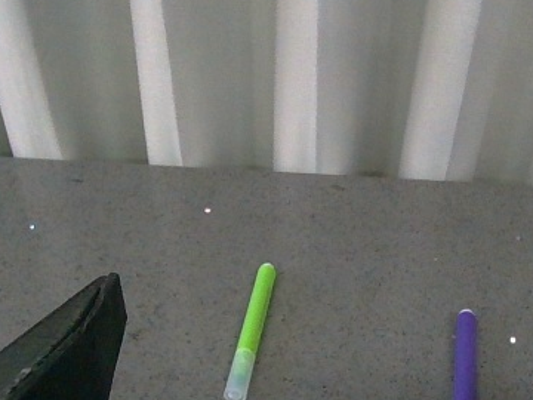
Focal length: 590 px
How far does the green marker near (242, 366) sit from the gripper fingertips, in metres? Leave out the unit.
0.351
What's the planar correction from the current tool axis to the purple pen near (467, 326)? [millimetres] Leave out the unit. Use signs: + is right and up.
(122, -269)
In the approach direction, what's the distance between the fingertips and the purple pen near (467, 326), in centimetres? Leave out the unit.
27.0
